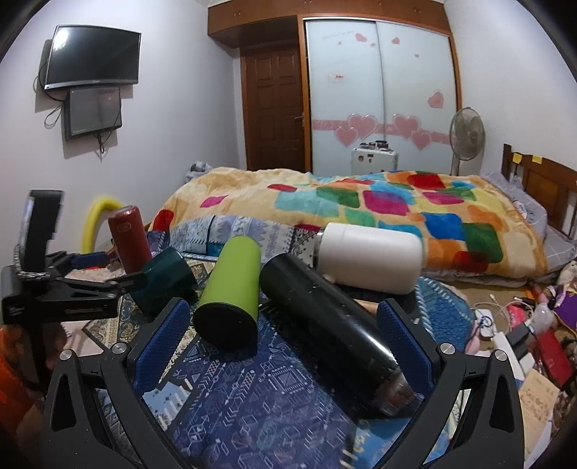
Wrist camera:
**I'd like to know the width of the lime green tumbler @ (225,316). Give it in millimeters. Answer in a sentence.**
To fit around the lime green tumbler @ (225,316), the fingers should spread 57mm.

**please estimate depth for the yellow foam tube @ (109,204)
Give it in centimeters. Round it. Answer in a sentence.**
The distance between the lens and the yellow foam tube @ (109,204) is 104cm.

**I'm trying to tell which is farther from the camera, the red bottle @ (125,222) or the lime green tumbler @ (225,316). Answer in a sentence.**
Ranking the red bottle @ (125,222) and the lime green tumbler @ (225,316) by depth, the farther comes out as the red bottle.

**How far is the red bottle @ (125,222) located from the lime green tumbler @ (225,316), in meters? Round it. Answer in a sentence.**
Between the red bottle @ (125,222) and the lime green tumbler @ (225,316), the distance is 0.23m.

